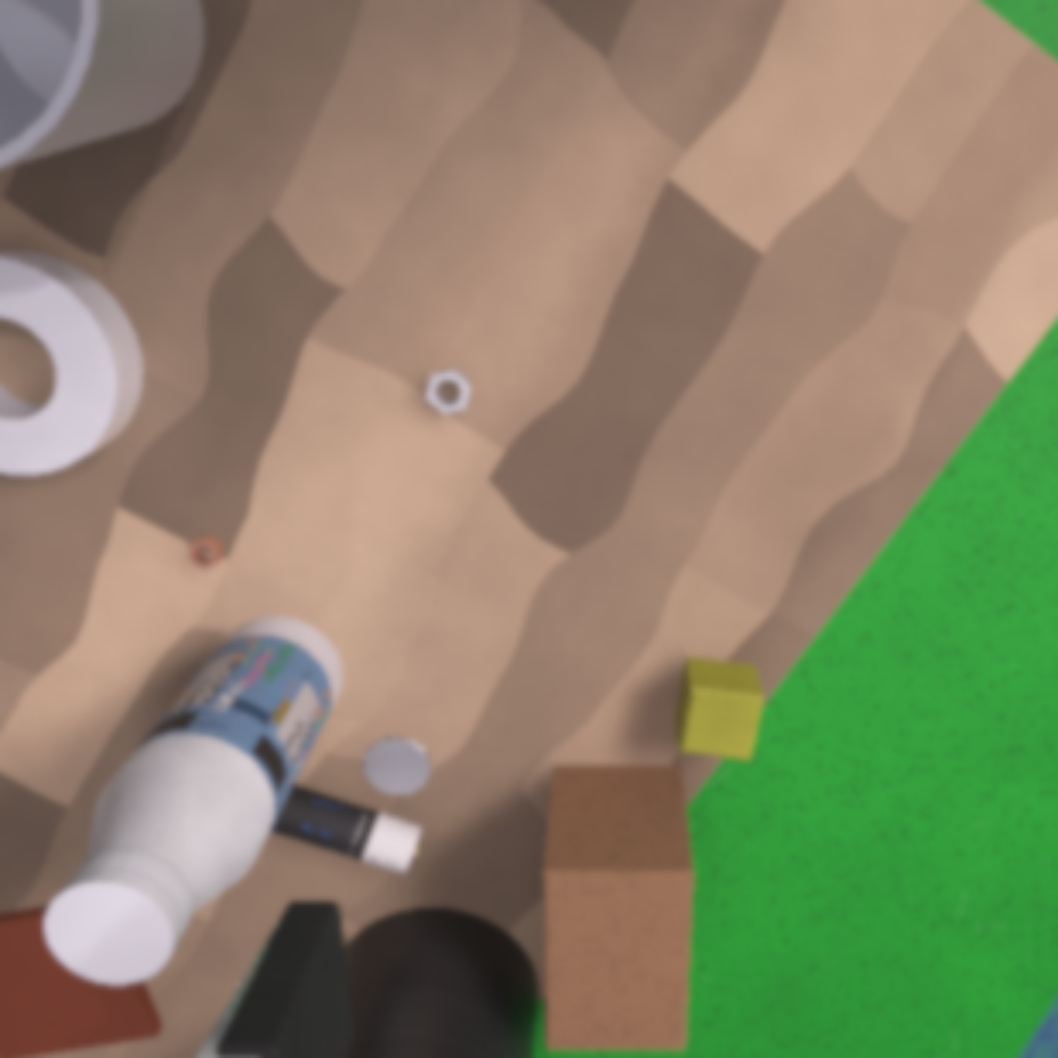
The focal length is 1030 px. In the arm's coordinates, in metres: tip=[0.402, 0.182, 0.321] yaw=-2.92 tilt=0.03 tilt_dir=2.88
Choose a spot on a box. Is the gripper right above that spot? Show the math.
Box: pixel (618, 909)
Where the gripper would land: (654, 479)
Error right in the image ~ -0.013 m
Error up in the image ~ -0.126 m
Image right, in the arm's axes = (cos(yaw), sin(yaw)) = (cos(-2.92), sin(-2.92)) = (-0.976, -0.220)
Image up, in the arm's axes = (-sin(yaw), cos(yaw)) = (0.220, -0.976)
Move = error right * image right + error up * image up = -0.013 * (-0.976, -0.220) + (-0.126) * (0.220, -0.976) = (-0.015, 0.126) m
Goal = tip + move = (0.402, 0.182) + (-0.015, 0.126) = (0.387, 0.308) m
Length of the move = sqrt((-0.015)**2 + 0.126**2) = 0.127 m
Lined up (within 0.02 m)? 0.127 >= 0.02, so no
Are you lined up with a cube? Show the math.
Cube: pixel (717, 707)
Where the gripper would land: (654, 479)
Error right in the image ~ 0.021 m
Error up in the image ~ -0.073 m
Image right, in the arm's axes = (cos(yaw), sin(yaw)) = (cos(-2.92), sin(-2.92)) = (-0.976, -0.220)
Image up, in the arm's axes = (-sin(yaw), cos(yaw)) = (0.220, -0.976)
Move = error right * image right + error up * image up = 0.021 * (-0.976, -0.220) + (-0.073) * (0.220, -0.976) = (-0.037, 0.067) m
Goal = tip + move = (0.402, 0.182) + (-0.037, 0.067) = (0.365, 0.249) m
Length of the move = sqrt((-0.037)**2 + 0.067**2) = 0.077 m
Lined up (within 0.02 m)? 0.077 >= 0.02, so no
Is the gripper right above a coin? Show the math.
Coin: pixel (398, 765)
Where the gripper would land: (654, 479)
Error right in the image ~ -0.095 m
Error up in the image ~ -0.111 m
Image right, in the arm's axes = (cos(yaw), sin(yaw)) = (cos(-2.92), sin(-2.92)) = (-0.976, -0.220)
Image up, in the arm's axes = (-sin(yaw), cos(yaw)) = (0.220, -0.976)
Move = error right * image right + error up * image up = -0.095 * (-0.976, -0.220) + (-0.111) * (0.220, -0.976) = (0.068, 0.129) m
Goal = tip + move = (0.402, 0.182) + (0.068, 0.129) = (0.470, 0.311) m
Length of the move = sqrt(0.068**2 + 0.129**2) = 0.146 m
Lined up (within 0.02 m)? 0.146 >= 0.02, so no
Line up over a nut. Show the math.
Nut: pixel (450, 374)
Where the gripper would land: (654, 479)
Error right in the image ~ -0.067 m
Error up in the image ~ 0.037 m
Image right, in the arm's axes = (cos(yaw), sin(yaw)) = (cos(-2.92), sin(-2.92)) = (-0.976, -0.220)
Image up, in the arm's axes = (-sin(yaw), cos(yaw)) = (0.220, -0.976)
Move = error right * image right + error up * image up = -0.067 * (-0.976, -0.220) + 0.037 * (0.220, -0.976) = (0.074, -0.021) m
Goal = tip + move = (0.402, 0.182) + (0.074, -0.021) = (0.476, 0.161) m
Length of the move = sqrt(0.074**2 + (-0.021)**2) = 0.077 m
Lined up before the move (within 0.02 m)? 0.077 >= 0.02, so no
